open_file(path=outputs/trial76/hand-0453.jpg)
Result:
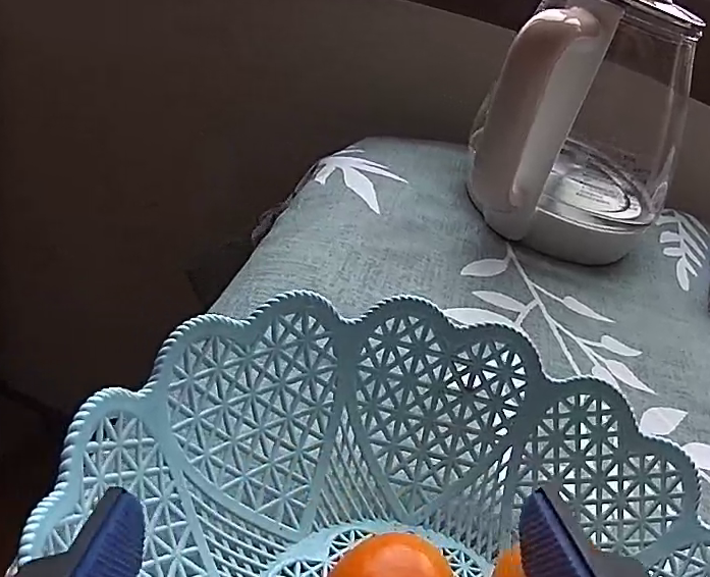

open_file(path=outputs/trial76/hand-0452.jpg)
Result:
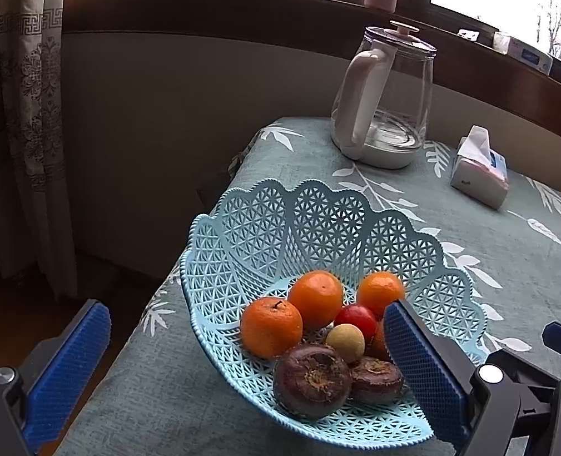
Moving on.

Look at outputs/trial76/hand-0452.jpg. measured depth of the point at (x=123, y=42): 645mm
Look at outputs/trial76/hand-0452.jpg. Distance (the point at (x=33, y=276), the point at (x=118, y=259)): 348mm
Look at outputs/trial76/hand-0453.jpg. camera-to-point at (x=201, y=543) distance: 166mm
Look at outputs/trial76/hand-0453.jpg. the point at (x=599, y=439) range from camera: 218mm
